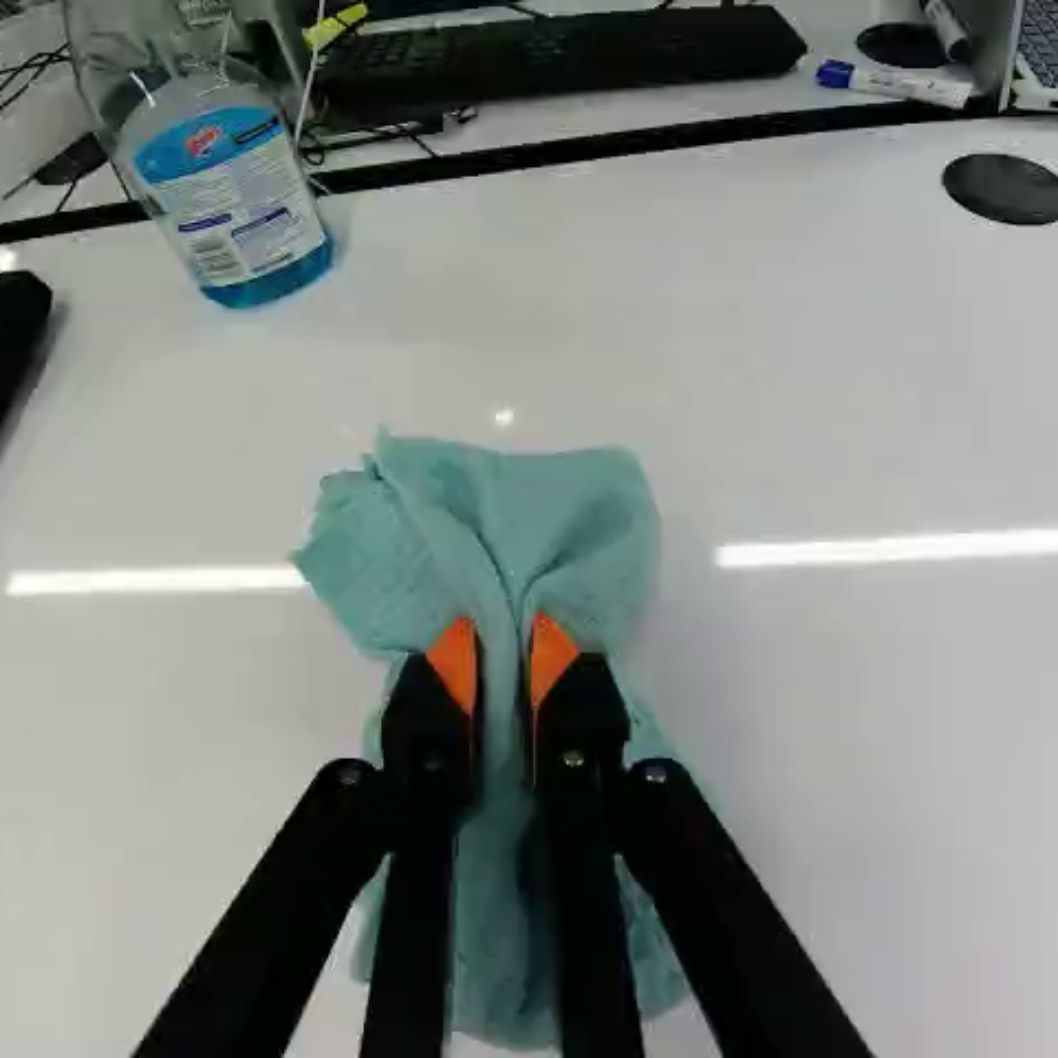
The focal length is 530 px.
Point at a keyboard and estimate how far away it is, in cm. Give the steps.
Pixel: (397, 76)
Endpoints: (317, 83), (795, 35)
Apparent span = sqrt((795 - 317)^2 + (83 - 35)^2) = 480 px
True span ≈ 43.1 cm
Distance from the camera = focal length * true span / apparent span = 530 * 43.1 / 480 = 47.6 cm
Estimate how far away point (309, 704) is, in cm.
27.0
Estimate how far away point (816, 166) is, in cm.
41.4
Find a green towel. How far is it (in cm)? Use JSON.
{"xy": [437, 534], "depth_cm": 17.3}
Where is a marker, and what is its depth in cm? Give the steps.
Pixel: (838, 76)
Endpoints: (816, 70), (968, 96)
Apparent span = sqrt((968 - 816)^2 + (96 - 70)^2) = 154 px
True span ≈ 12.1 cm
Distance from the camera = focal length * true span / apparent span = 530 * 12.1 / 154 = 41.6 cm
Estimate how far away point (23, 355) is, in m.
0.393
